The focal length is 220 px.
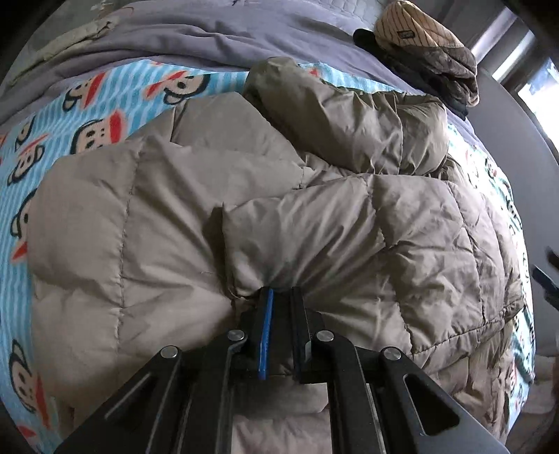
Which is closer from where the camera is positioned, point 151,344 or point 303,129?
point 151,344

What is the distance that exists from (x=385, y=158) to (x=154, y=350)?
0.660 ft

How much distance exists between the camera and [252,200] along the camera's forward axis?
0.346 feet

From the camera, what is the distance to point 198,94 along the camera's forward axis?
18.0 cm

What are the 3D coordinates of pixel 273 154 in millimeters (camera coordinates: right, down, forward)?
(-5, -53, 128)

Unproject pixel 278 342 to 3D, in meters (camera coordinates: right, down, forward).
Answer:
(-0.001, 0.046, 0.089)

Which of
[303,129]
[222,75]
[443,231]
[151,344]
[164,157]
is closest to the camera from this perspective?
[151,344]

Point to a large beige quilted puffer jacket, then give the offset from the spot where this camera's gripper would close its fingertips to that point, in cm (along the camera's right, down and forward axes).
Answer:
(332, 223), offset (2.6, -4.2, -2.2)

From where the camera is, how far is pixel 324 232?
0.350 ft

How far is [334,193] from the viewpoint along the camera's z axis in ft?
0.379

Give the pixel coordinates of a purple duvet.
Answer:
(209, 38)

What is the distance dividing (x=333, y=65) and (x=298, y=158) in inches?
11.78

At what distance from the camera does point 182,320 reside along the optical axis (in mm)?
80

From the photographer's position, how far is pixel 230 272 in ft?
0.318

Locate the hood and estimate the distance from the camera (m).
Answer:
(335, 115), 0.138 m

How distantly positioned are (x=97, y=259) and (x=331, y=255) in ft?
0.396

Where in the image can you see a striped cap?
(426,42)

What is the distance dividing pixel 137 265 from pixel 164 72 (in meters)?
0.256

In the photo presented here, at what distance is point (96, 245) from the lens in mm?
79

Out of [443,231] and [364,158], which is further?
[364,158]

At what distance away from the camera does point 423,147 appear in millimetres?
162
